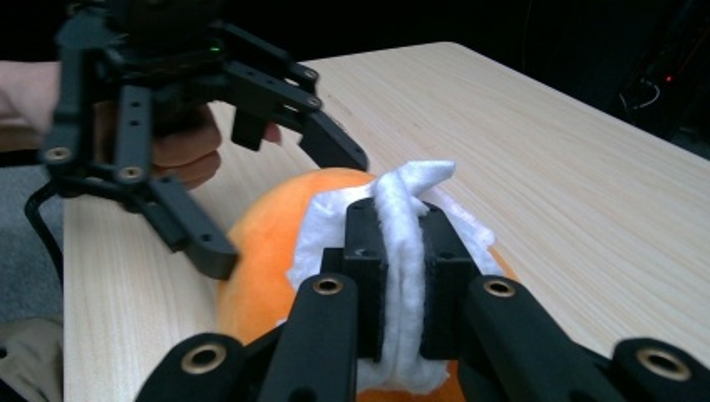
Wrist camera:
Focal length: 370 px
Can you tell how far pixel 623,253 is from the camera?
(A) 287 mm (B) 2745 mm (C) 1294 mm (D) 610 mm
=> A
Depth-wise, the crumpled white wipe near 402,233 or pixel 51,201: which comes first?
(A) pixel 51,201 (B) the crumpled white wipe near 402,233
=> B
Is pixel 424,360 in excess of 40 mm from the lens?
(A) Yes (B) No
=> A
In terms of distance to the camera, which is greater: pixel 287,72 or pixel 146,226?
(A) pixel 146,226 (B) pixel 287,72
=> A
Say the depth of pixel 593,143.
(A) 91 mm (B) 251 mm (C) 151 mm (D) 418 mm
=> D
